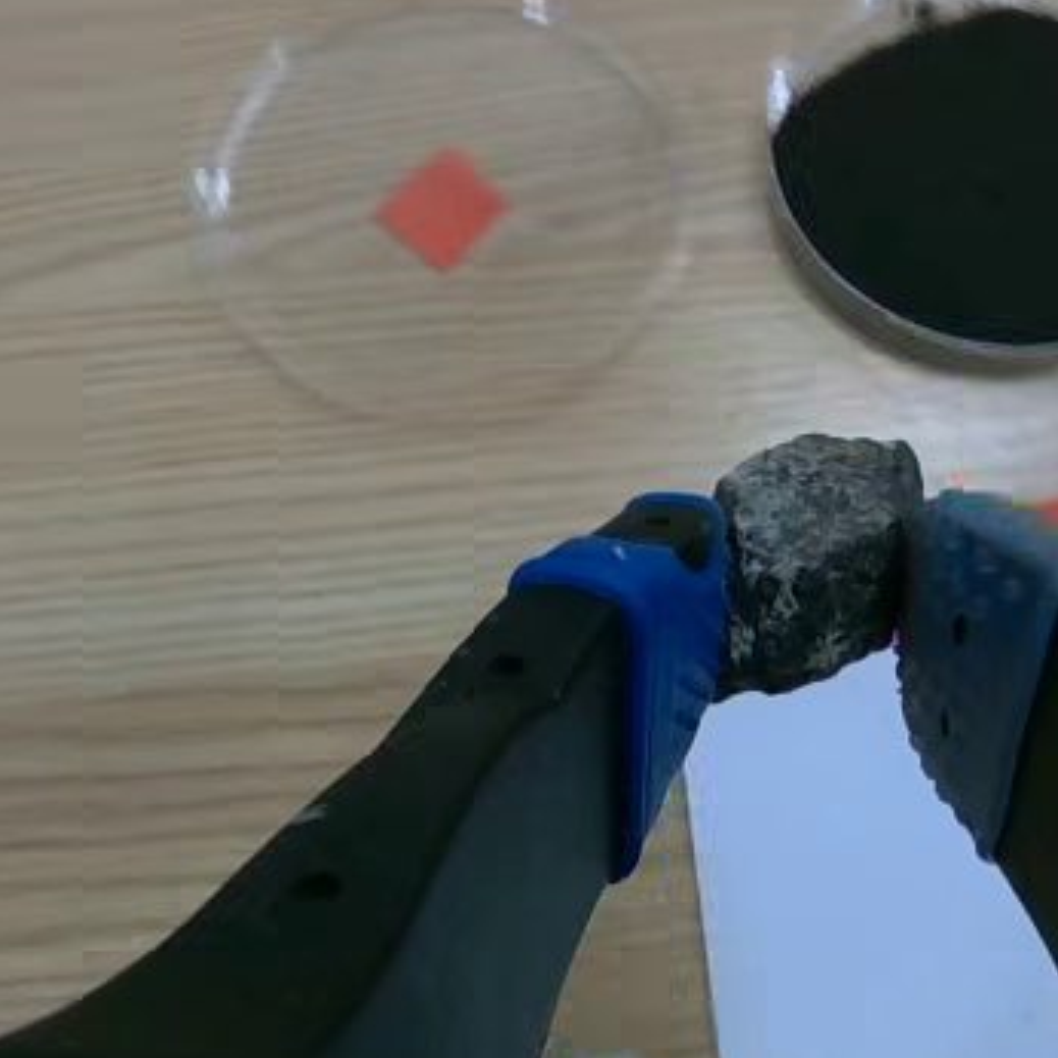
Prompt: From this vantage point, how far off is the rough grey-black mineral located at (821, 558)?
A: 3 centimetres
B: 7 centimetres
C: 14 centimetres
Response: C: 14 centimetres

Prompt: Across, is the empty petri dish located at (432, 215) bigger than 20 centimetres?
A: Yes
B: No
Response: B: No

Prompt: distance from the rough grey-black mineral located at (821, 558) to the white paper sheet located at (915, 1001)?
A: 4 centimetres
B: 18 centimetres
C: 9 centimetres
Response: C: 9 centimetres

